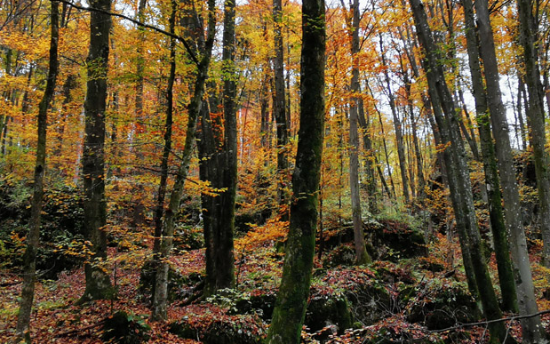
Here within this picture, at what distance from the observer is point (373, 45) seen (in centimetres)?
1759

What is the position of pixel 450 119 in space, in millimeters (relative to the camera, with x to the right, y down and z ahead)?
(4130, -1242, 7853)

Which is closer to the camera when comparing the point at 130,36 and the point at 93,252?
the point at 93,252

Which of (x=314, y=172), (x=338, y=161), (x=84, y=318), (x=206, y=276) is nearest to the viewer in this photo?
(x=314, y=172)

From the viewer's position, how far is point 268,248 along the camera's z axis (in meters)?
12.2

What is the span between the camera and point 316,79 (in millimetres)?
4571

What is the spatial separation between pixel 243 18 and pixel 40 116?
1009cm

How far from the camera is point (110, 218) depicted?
1189 centimetres

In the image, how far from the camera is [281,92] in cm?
1154

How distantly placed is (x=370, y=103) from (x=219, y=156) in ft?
44.7

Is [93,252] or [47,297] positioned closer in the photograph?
[93,252]

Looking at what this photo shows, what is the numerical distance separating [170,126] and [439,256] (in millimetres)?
11965

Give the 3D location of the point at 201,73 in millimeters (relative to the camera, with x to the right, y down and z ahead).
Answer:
(-1554, -2086, 7076)

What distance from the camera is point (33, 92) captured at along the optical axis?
1477 centimetres

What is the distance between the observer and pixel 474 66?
7.56 m

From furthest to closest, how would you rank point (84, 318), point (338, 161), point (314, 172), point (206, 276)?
point (338, 161) → point (206, 276) → point (84, 318) → point (314, 172)

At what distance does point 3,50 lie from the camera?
60.7 feet

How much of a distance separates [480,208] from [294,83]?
11881mm

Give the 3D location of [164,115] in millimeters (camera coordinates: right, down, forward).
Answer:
(-3061, -1588, 9355)

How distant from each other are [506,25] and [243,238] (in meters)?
14.8

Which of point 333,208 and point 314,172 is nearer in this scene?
point 314,172

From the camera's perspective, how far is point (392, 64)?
19.8 meters

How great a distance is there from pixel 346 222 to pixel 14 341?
35.7 feet
